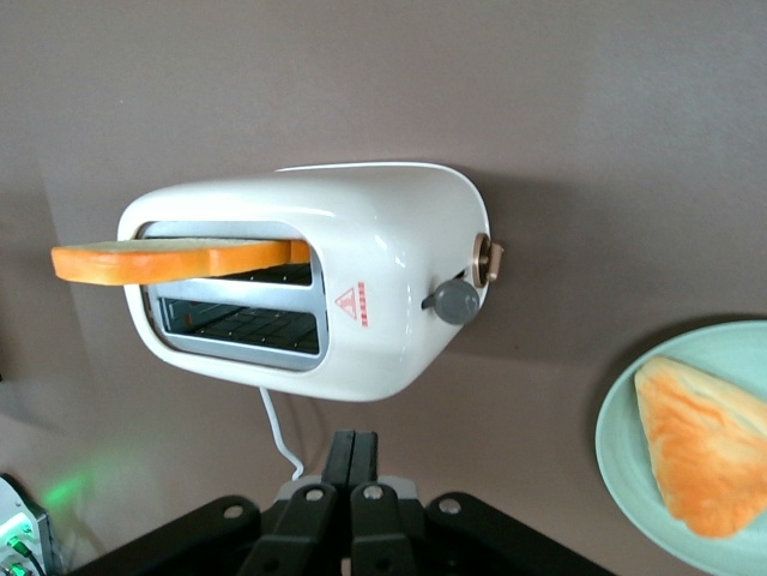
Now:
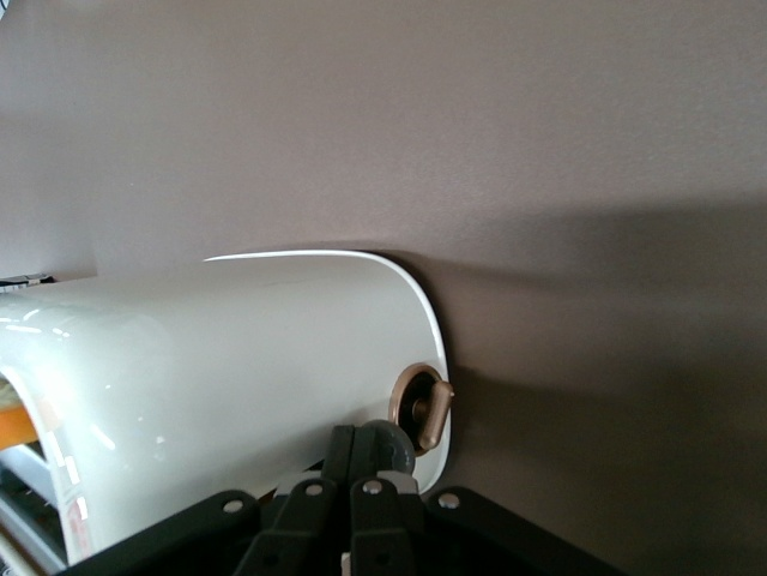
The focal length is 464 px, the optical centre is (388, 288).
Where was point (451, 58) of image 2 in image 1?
[505, 38]
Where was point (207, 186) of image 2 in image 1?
[244, 107]
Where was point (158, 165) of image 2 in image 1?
[170, 81]
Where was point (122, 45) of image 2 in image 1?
out of view
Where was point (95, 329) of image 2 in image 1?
[358, 195]
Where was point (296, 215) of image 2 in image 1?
[353, 136]
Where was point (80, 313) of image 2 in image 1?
[339, 186]
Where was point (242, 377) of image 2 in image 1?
[432, 227]
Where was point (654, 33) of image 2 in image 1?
[633, 48]
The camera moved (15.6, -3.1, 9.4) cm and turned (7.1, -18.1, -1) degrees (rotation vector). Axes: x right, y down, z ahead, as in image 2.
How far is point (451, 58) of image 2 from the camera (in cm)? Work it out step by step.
Match in image 1: (505, 38)
Lens distortion: small
Corrected for the turn = (505, 38) rotated by (-7.1, 18.1, 1) degrees = (672, 83)
Parallax in x = 672 − 451 = 221 px
Pixels from centre = 672 − 388 = 284 px
Depth = (focal length × move right − pixels from centre × move ahead) ÷ parallax = (464 × 15.6 − 284 × 9.4) ÷ 221 = (7238.4 − 2669.6) ÷ 221 = 4568.8 ÷ 221 = 20.7 cm
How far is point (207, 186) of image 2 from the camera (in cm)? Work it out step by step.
Match in image 1: (244, 107)
Lens distortion: small
Corrected for the turn = (244, 107) rotated by (-7.1, 18.1, 1) degrees = (400, 176)
Parallax in x = 400 − 207 = 193 px
Pixels from centre = 400 − 388 = 12 px
Depth = (focal length × move right − pixels from centre × move ahead) ÷ parallax = (464 × 15.6 − 12 × 9.4) ÷ 193 = (7238.4 − 112.8) ÷ 193 = 7125.6 ÷ 193 = 36.9 cm
